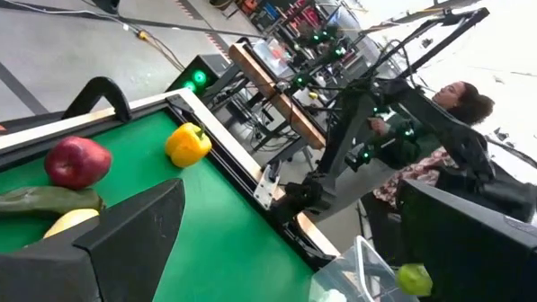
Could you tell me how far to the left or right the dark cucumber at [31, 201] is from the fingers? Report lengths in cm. Left by 26.3 centimeters.
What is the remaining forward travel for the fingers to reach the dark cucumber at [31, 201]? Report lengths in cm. About 17.2 centimeters.
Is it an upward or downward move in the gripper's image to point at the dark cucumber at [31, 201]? Down.
